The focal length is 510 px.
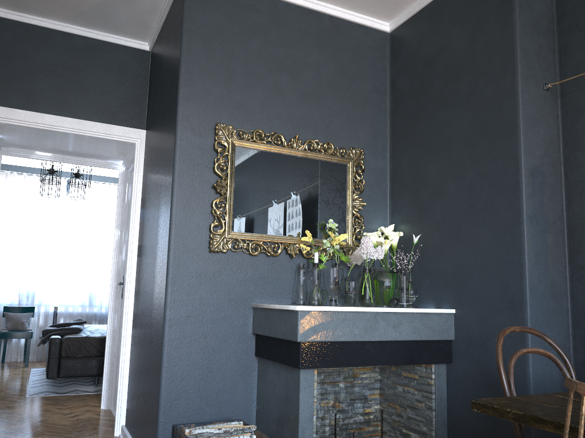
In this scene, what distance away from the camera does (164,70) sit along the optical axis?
3419 millimetres

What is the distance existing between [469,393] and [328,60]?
2.26 meters

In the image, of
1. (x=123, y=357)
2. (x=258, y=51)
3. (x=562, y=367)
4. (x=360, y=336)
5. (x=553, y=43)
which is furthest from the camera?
(x=123, y=357)

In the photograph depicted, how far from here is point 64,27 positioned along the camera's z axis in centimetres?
379

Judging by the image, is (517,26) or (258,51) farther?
(258,51)

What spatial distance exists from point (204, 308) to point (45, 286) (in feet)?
18.9

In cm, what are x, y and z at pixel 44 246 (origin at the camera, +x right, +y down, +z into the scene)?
(-373, 30, 762)

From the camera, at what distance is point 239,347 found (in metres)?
2.93

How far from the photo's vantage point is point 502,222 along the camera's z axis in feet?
8.60

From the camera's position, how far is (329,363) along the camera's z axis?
2.51 m

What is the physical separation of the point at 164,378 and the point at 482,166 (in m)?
2.08

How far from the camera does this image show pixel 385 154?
355cm

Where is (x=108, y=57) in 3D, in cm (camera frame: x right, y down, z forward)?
(-143, -131, 392)

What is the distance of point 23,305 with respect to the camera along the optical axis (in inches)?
292

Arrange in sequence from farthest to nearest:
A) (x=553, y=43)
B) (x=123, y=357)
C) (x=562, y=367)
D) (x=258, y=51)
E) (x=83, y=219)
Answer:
(x=83, y=219) > (x=123, y=357) > (x=258, y=51) > (x=553, y=43) > (x=562, y=367)

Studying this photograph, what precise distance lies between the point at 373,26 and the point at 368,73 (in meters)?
0.36

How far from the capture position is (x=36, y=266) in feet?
24.8

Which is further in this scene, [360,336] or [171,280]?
[171,280]

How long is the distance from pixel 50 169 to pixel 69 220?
2.08m

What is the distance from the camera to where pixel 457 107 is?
299 cm

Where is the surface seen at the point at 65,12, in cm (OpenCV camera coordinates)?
(-163, -154, 363)

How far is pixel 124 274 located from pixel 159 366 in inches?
74.5

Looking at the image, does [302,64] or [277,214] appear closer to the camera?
[277,214]
